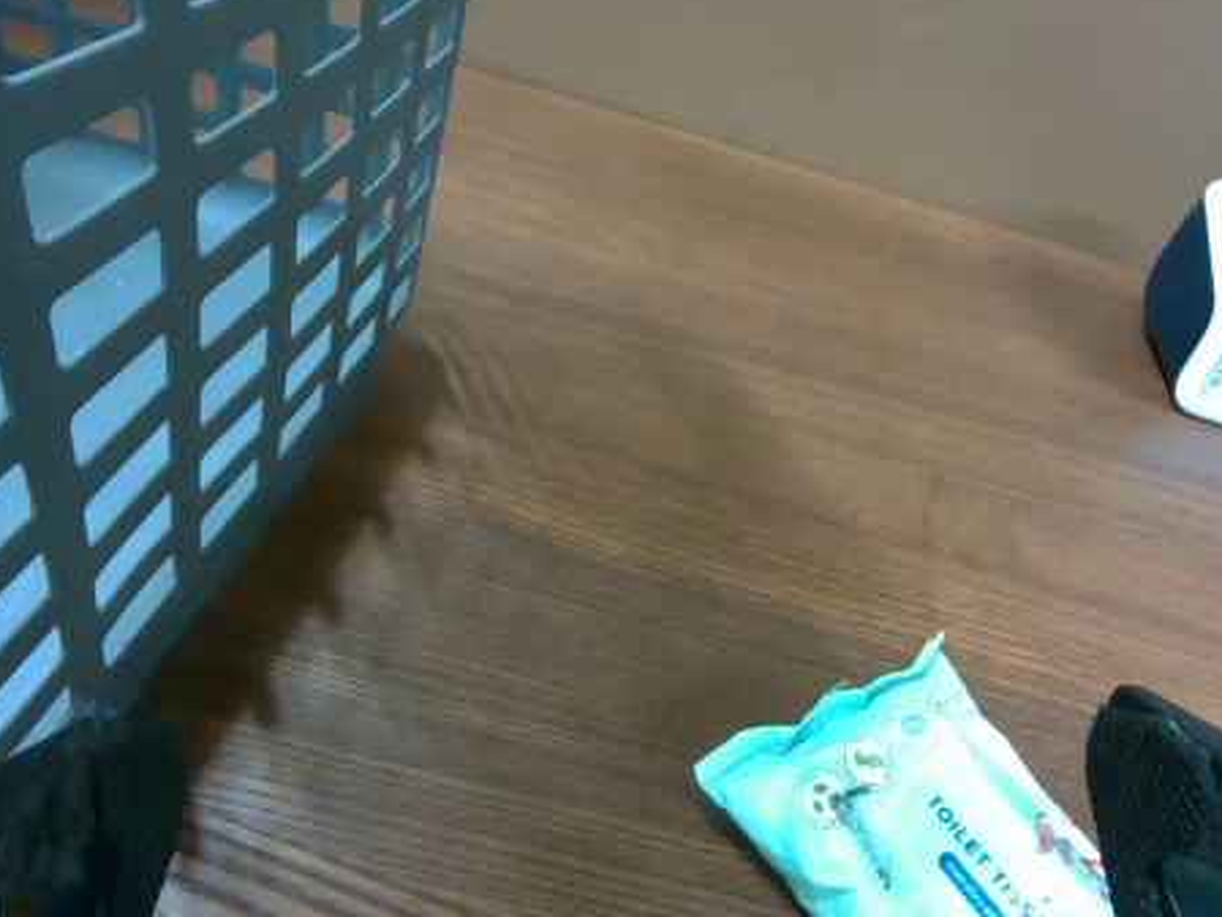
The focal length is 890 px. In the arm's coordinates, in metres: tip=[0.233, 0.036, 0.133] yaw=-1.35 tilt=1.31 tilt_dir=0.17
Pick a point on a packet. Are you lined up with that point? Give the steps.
Packet: at (885, 798)
Spot straight below the gripper: below the picture
Error right in the picture ~ 0.088 m
Error up in the picture ~ 0.056 m
Picture right, in the arm's axes = (cos(yaw), sin(yaw)) = (cos(-1.35), sin(-1.35)) = (0.219, -0.976)
Picture up, in the arm's axes = (-sin(yaw), cos(yaw)) = (0.976, 0.219)
Move = error right * picture right + error up * picture up = 0.088 * (0.219, -0.976) + 0.056 * (0.976, 0.219) = (0.074, -0.074) m
Target = tip + move = (0.233, 0.036) + (0.074, -0.074) = (0.307, -0.038) m
Distance to move = sqrt(0.074**2 + (-0.074)**2) = 0.105 m
Lined up (within 0.02 m)? 0.105 >= 0.02, so no
